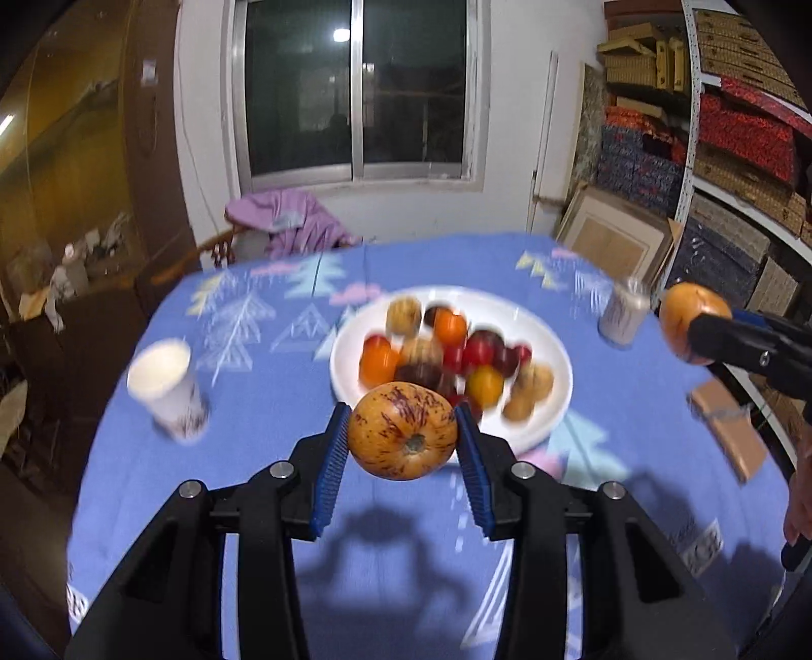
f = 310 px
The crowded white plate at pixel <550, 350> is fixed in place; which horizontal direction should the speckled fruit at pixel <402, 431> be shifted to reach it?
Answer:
right
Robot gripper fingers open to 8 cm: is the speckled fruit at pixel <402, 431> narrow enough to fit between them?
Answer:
yes
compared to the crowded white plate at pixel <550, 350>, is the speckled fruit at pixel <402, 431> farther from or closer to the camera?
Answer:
closer
